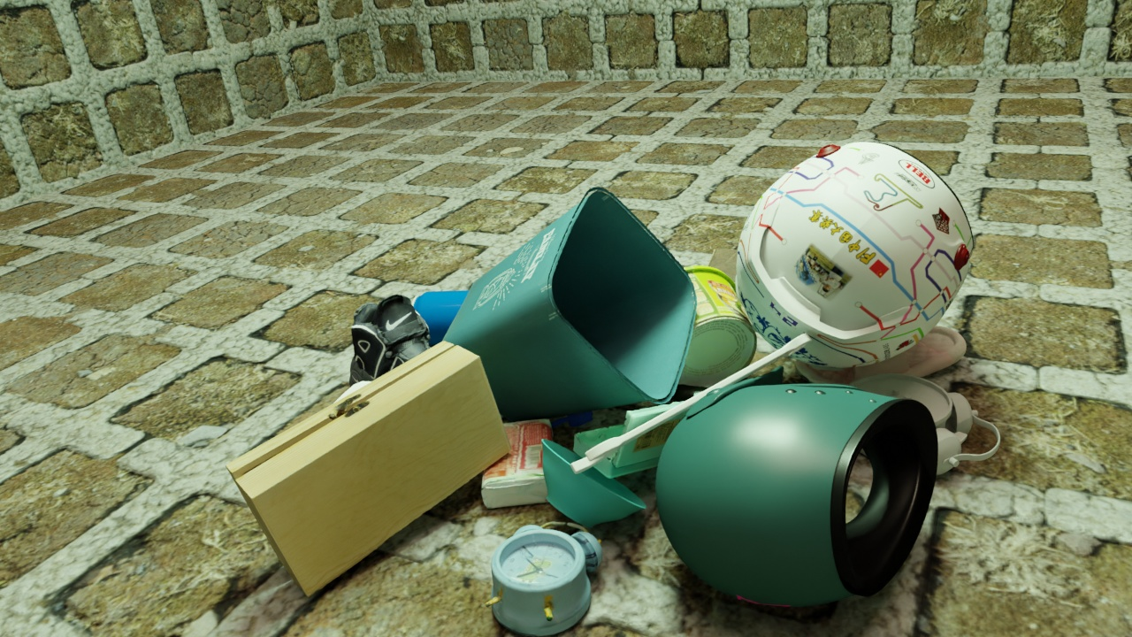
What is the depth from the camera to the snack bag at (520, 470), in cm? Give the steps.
Edges: (515, 422), (515, 506)
Real size across the view ~ 9.1 cm
Size in the image = 506 - 422 = 84 px
Focal length ~ 810 px
Distance from the camera = focal length * real size / size in the image = 810 * 9.1 / 84 = 87.8 cm
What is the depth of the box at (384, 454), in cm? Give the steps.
Edges: (263, 533), (492, 392)
Real size across the view ~ 26.6 cm
Size in the image = sqrt((492 - 263)**2 + (533 - 392)**2) = 269 px
Distance from the camera = focal length * real size / size in the image = 810 * 26.6 / 269 = 80.1 cm
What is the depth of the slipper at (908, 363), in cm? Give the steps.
Edges: (808, 380), (965, 340)
Real size across the view ~ 19.7 cm
Size in the image = sqrt((965 - 808)**2 + (380 - 340)**2) = 162 px
Distance from the camera = focal length * real size / size in the image = 810 * 19.7 / 162 = 98.5 cm
